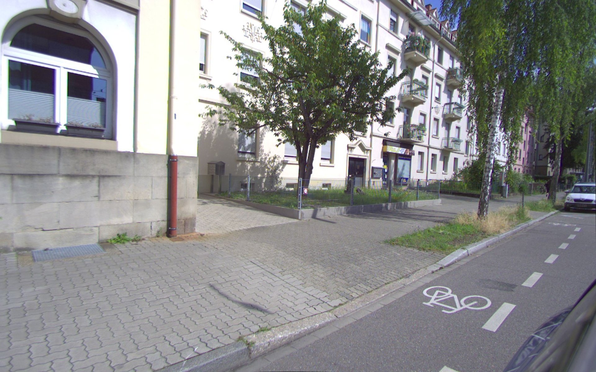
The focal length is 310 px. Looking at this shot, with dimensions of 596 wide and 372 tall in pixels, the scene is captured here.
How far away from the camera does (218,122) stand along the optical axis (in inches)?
525

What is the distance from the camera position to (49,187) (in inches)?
186

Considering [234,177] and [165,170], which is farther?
[234,177]

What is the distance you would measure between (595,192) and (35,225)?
22751mm

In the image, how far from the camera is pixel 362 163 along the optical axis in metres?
21.4

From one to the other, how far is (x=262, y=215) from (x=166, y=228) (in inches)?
126

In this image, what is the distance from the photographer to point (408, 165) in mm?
24981

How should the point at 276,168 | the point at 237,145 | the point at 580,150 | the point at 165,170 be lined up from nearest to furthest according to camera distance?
the point at 165,170 < the point at 237,145 < the point at 276,168 < the point at 580,150

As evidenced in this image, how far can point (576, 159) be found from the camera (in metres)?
57.0

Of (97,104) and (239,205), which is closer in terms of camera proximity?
(97,104)

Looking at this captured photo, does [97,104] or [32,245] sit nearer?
[32,245]

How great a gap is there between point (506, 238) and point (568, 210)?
38.8 feet

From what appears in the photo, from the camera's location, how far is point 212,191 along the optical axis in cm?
1304

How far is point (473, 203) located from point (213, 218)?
1469cm

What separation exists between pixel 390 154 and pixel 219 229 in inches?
756

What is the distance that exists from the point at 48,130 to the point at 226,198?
6.86 meters

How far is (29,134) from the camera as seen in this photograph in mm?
4639

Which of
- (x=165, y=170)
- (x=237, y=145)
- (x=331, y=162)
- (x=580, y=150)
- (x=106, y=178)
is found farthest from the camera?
(x=580, y=150)

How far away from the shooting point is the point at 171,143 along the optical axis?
5976 mm

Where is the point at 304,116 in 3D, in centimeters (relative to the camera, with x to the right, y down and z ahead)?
(37, -221, 1065)

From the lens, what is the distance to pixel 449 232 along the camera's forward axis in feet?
25.4

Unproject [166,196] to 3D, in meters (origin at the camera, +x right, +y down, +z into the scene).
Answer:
(-2.46, 0.26, 5.96)

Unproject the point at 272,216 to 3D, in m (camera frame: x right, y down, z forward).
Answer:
(-0.63, 0.93, 8.77)
